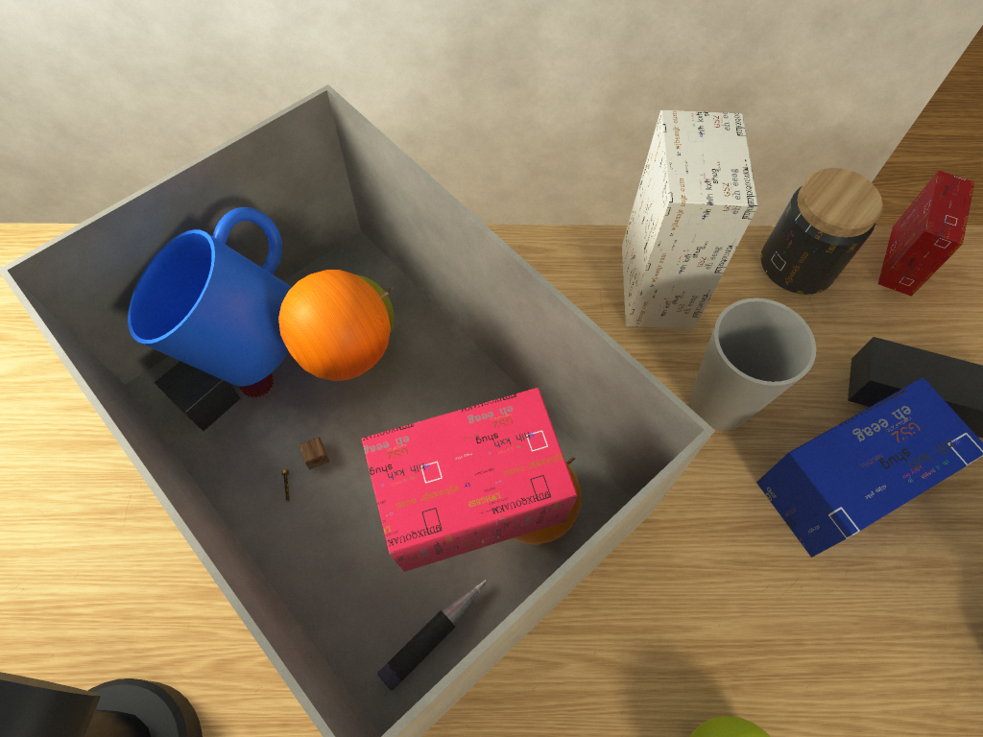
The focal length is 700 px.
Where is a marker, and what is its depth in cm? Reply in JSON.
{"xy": [426, 640], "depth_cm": 49.1}
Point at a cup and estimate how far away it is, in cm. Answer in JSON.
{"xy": [757, 353], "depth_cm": 56.5}
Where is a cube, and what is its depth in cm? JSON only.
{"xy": [198, 393], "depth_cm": 55.2}
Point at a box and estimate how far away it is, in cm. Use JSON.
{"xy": [927, 233], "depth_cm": 59.0}
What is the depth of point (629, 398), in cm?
45.4
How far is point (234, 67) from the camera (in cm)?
92.8
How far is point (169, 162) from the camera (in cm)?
108.1
